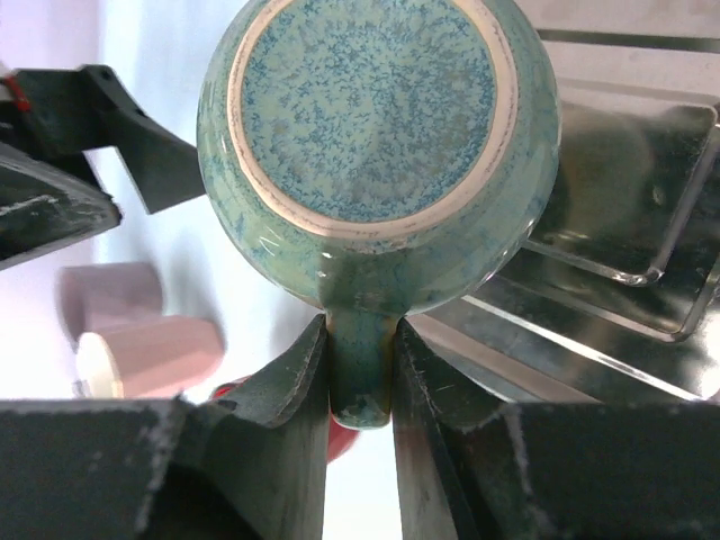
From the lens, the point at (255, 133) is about 10.6 cm away.
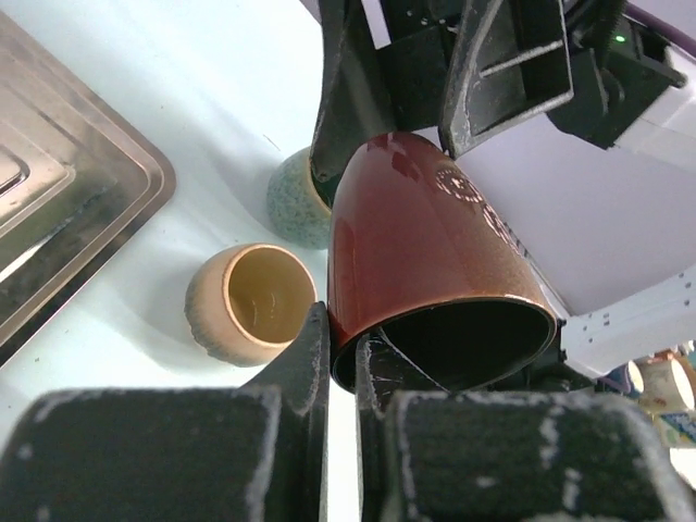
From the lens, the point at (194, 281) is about 33.5 cm away.
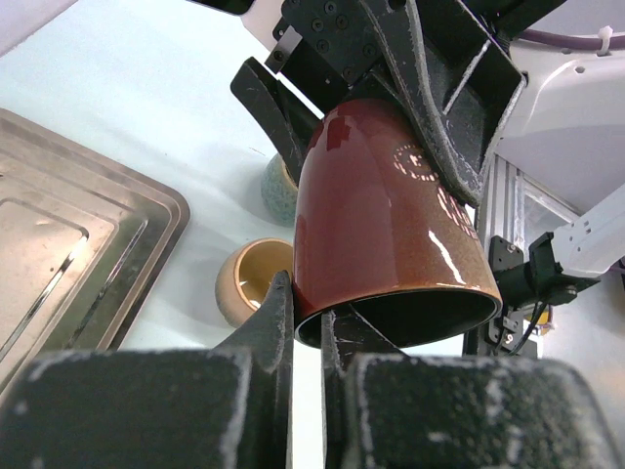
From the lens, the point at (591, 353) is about 66.0 cm away.
